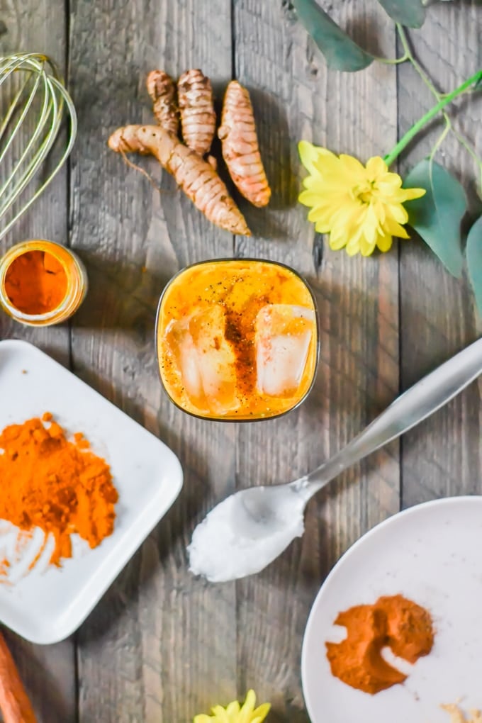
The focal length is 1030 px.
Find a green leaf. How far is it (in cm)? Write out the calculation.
Position in the image: (438, 212)
Endpoints: (424, 161), (456, 277)
Size in the image = sqrt((456 - 424)**2 + (277 - 161)**2) = 120 px
Actual size ~ 5.6 cm
Depth = focal length * actual size / size in the image = 1030 * 5.6 / 120 = 48.1 cm
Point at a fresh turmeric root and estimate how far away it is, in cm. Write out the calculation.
Position in the image: (183, 173)
Endpoints: (124, 127), (250, 232)
Size in the image = sqrt((250 - 124)**2 + (232 - 127)**2) = 164 px
Actual size ~ 7.6 cm
Depth = focal length * actual size / size in the image = 1030 * 7.6 / 164 = 47.7 cm
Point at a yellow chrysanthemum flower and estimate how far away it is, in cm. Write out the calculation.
Position in the image: (355, 200)
Endpoints: (298, 149), (408, 237)
Size in the image = sqrt((408 - 298)**2 + (237 - 149)**2) = 141 px
Actual size ~ 6.5 cm
Depth = focal length * actual size / size in the image = 1030 * 6.5 / 141 = 47.5 cm
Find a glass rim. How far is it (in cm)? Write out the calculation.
Position in the image: (317, 344)
Endpoints: (227, 256), (250, 421)
Size in the image = sqrt((250 - 227)**2 + (421 - 256)**2) = 167 px
Actual size ~ 7.4 cm
Depth = focal length * actual size / size in the image = 1030 * 7.4 / 167 = 45.6 cm
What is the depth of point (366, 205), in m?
0.475
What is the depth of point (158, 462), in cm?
49.7
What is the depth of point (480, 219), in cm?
47.8
